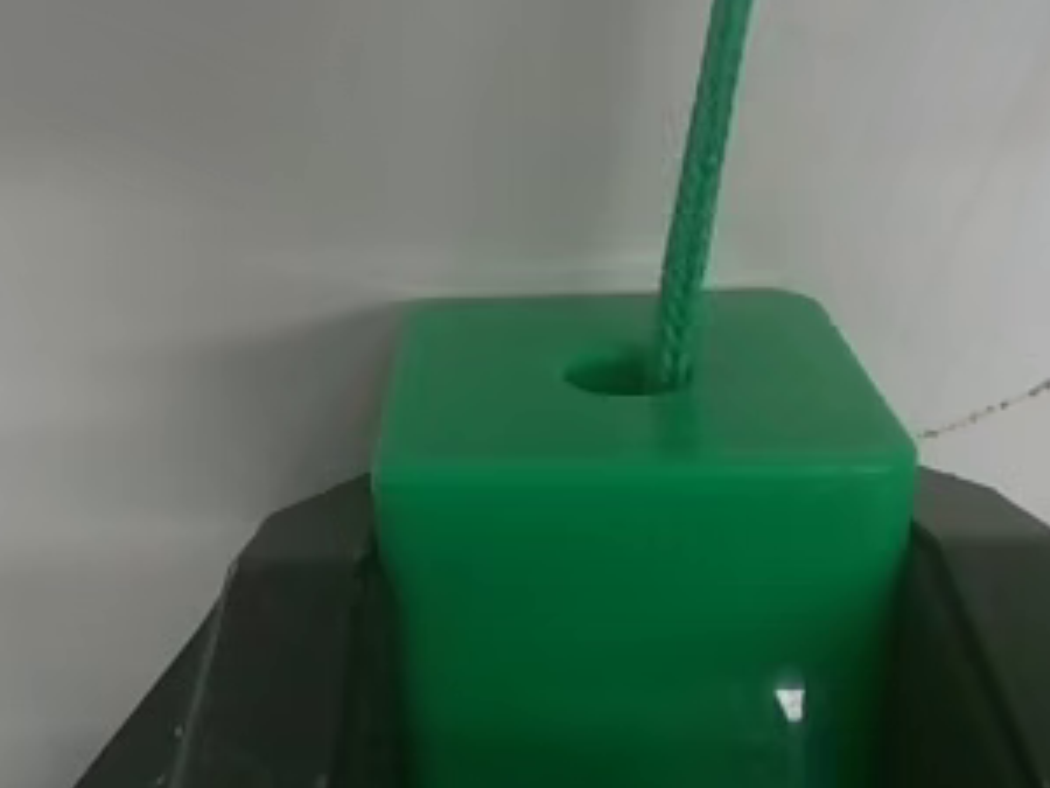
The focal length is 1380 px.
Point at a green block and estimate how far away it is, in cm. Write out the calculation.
Position in the image: (638, 576)
Endpoints: (398, 597), (892, 589)
Size in pixels = sqrt((892 - 398)**2 + (597 - 589)**2) = 494 px
Physical size ~ 2.7 cm
Depth = focal length * physical size / size in pixels = 1380 * 2.7 / 494 = 7.5 cm
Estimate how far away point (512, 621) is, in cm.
7.5
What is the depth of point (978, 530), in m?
0.075
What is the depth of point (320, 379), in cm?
10.4
